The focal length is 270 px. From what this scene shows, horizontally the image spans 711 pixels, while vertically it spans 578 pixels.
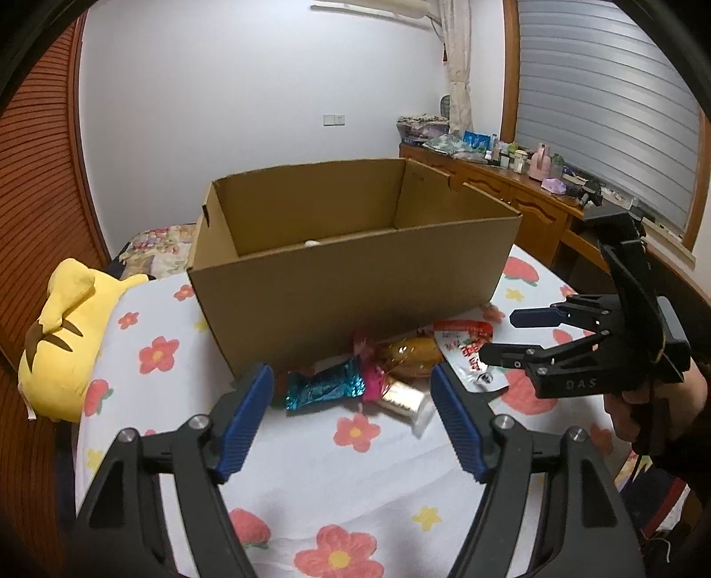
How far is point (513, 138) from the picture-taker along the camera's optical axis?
4.806 feet

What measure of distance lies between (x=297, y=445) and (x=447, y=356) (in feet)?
0.505

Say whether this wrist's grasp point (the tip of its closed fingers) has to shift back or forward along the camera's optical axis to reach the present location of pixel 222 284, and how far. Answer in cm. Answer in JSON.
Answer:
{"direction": "forward", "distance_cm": 2.4}

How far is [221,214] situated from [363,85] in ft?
6.611

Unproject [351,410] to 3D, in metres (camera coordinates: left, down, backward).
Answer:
(0.001, 0.093, -0.208)

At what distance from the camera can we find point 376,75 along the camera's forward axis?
1606mm

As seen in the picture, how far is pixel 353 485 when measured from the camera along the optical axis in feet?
0.516

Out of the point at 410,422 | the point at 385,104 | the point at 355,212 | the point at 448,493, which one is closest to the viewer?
the point at 448,493

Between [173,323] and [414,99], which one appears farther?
[414,99]

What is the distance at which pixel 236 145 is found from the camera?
158.2 cm

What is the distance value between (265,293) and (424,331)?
161mm

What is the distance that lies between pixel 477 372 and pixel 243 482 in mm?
211

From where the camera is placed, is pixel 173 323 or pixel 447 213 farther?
pixel 447 213

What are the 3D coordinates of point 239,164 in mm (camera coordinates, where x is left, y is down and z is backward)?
(814, -942, -1679)

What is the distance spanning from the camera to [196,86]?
1182 mm

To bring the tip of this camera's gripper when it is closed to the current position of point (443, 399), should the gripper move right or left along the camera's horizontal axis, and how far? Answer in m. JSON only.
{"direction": "right", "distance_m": 0.036}

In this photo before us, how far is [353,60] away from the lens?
4.842 ft

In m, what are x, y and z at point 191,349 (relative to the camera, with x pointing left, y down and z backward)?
(0.169, 0.056, -0.245)

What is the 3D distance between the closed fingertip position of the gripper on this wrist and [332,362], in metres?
0.118

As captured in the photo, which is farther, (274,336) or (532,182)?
(532,182)

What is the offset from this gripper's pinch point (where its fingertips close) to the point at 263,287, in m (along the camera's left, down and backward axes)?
(0.057, -0.040, -0.037)

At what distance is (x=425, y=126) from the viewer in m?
1.739

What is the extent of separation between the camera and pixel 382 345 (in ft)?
0.748

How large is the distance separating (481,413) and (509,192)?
1545mm

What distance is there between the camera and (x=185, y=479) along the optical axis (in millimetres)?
48

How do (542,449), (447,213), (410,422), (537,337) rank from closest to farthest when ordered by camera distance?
(542,449)
(410,422)
(537,337)
(447,213)

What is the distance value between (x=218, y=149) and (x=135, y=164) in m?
0.645
